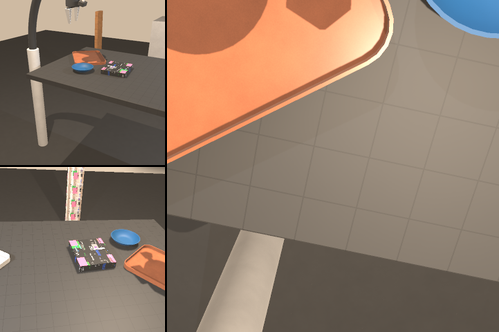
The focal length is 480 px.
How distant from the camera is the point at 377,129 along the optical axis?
35.7 centimetres

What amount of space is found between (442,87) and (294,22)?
0.12 meters

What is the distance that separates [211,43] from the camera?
0.34 meters

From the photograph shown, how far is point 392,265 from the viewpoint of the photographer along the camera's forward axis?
142.2cm

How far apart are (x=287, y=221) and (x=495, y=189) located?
0.540ft

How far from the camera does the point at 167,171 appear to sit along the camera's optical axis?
371 mm

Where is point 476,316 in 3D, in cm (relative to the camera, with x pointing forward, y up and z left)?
(147.6, -46.1, -43.8)

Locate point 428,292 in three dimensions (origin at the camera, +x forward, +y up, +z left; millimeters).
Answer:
(1450, -381, -287)

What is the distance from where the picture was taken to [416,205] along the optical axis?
377 mm

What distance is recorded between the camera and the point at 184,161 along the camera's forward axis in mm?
368

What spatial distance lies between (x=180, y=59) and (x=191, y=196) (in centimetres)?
10.8

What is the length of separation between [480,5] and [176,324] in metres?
1.47

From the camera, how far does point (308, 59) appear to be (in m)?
0.34

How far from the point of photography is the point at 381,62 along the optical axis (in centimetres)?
34.1

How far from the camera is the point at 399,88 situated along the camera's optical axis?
0.35 meters

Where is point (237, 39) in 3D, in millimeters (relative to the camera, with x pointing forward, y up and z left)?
(334, 89, 67)
